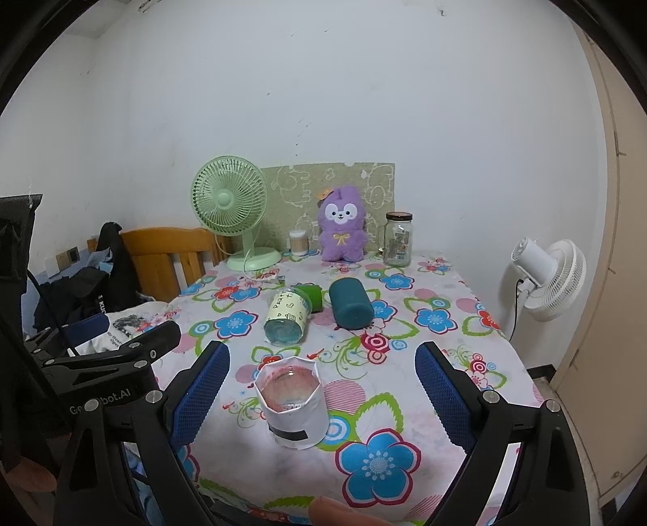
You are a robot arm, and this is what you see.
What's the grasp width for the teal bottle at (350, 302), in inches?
around 2.6 in
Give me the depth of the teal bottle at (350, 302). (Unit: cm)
around 39.9 cm
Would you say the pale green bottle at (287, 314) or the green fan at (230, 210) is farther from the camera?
the green fan
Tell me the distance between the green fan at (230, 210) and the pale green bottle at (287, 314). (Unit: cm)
around 37.5 cm
